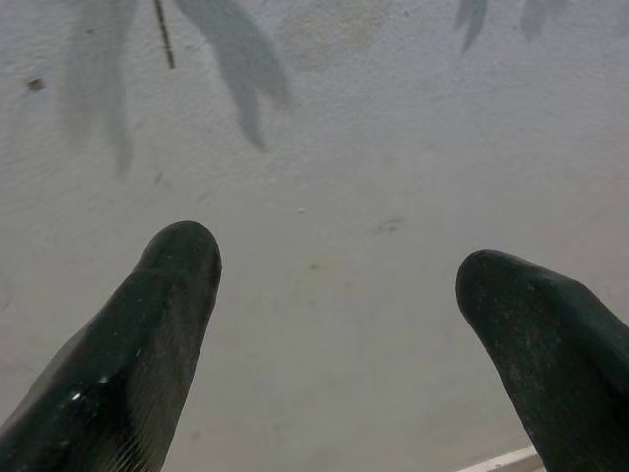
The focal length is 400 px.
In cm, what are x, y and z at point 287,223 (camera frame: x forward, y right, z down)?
(30.1, -2.2, -0.8)

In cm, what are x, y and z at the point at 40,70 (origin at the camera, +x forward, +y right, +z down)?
(20.4, -14.0, -8.3)

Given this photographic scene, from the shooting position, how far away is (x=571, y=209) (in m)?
0.38

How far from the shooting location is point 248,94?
24.0 cm

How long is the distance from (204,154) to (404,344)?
296 mm

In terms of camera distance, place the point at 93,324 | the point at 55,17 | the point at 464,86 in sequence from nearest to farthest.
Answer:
the point at 93,324, the point at 55,17, the point at 464,86

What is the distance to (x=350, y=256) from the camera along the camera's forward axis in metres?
0.34

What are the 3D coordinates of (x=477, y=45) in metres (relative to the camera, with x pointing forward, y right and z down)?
(0.263, 0.105, -0.124)

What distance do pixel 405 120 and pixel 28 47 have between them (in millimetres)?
219

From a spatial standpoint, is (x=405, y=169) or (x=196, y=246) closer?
(x=196, y=246)

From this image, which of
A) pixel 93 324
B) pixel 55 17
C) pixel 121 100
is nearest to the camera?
pixel 93 324

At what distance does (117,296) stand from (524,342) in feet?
0.25

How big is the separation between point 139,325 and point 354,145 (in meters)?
0.24

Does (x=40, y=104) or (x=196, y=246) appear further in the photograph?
(x=40, y=104)

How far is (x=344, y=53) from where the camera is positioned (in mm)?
242

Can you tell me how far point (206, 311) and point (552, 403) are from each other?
2.84 inches

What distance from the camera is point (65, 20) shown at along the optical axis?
7.70 inches

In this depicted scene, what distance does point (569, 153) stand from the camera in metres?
0.34

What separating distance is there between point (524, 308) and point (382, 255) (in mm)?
270

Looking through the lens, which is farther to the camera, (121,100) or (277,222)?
(277,222)

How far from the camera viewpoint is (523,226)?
37.8 centimetres

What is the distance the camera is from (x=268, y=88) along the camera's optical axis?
0.791ft

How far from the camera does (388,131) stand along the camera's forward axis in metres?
0.28
